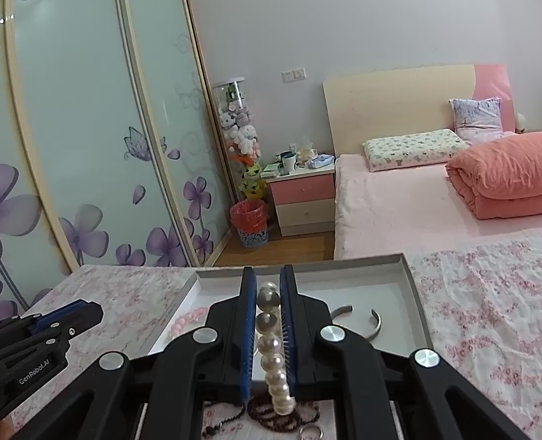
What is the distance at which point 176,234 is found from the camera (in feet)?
5.747

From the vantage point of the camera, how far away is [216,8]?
1.943m

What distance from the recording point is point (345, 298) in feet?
1.302

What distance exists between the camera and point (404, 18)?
1.700m

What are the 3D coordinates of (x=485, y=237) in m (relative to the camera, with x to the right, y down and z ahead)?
(0.766, 0.078, 0.895)

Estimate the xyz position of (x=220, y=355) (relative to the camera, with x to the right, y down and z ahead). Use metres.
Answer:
(-0.013, 0.037, 0.076)

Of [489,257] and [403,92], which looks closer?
[489,257]

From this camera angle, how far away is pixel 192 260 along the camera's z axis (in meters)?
1.841

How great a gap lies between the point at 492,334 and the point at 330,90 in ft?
6.714

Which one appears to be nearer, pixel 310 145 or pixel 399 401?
pixel 399 401

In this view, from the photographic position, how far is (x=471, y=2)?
4.862ft

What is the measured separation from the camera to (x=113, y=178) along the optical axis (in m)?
1.283

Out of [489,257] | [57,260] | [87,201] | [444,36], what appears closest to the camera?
[489,257]

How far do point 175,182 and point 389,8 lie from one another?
1927 mm

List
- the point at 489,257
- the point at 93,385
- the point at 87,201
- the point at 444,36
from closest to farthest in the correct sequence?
1. the point at 93,385
2. the point at 489,257
3. the point at 87,201
4. the point at 444,36

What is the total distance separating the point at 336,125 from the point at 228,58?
0.983m

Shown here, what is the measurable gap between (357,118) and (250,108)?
810mm

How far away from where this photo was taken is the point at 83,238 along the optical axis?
107.7cm

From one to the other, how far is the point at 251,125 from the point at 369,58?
1006 mm

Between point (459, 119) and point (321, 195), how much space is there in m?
1.141

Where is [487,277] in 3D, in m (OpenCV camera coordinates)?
(0.302, 0.087, 0.343)

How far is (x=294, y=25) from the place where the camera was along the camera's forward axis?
1.904 metres

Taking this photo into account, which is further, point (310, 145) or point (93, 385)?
point (310, 145)
